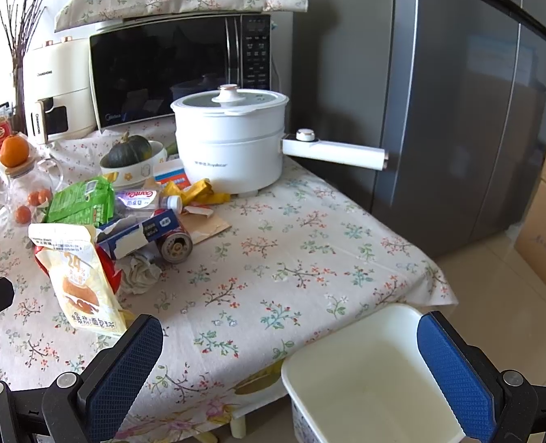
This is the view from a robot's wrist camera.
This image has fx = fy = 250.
Let me check the distance from the spot at (379, 118) to the spot at (109, 19). Use centimeters. Tell me briefly.
=> I'd say 64.5 cm.
What is the distance between the camera and the spot at (395, 17), in centimeters? Tell me briefly.
=> Close to 45.0 cm.
What distance separates the spot at (109, 19) from the camera, in centimeters? Tell me briefly.
=> I'd estimate 45.2 cm.
The spot at (83, 418) nearer to the lens than the spot at (123, 353)? Answer yes or no.
=> yes
How far from the camera would you say the spot at (190, 352) is, in centimeters? Tell me briefly.
=> 28.9 cm.
Give me the depth of the spot at (379, 118). Use centimeters. Tell me briefly.
=> Roughly 59.6 cm.
Compute the depth of the spot at (145, 59) in camera coordinates. Use centimeters. Tell me briefly.
=> Roughly 57.2 cm from the viewpoint.
